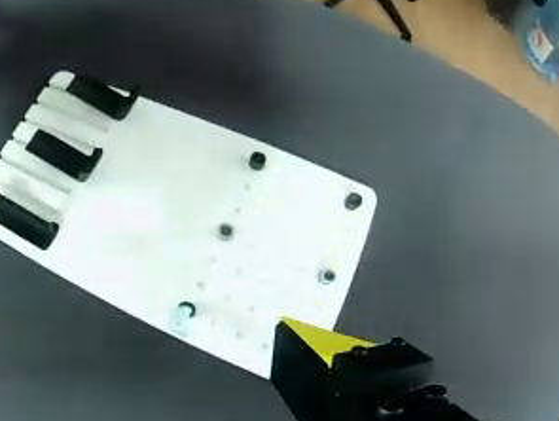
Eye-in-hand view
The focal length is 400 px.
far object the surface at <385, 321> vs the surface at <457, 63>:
The surface at <457, 63>.
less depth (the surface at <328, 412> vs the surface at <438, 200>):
The surface at <328, 412>.
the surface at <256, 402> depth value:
10.1 in.
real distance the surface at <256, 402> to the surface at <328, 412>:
7.6 in.
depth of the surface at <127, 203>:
11.0 in.
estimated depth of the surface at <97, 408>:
9.2 in.
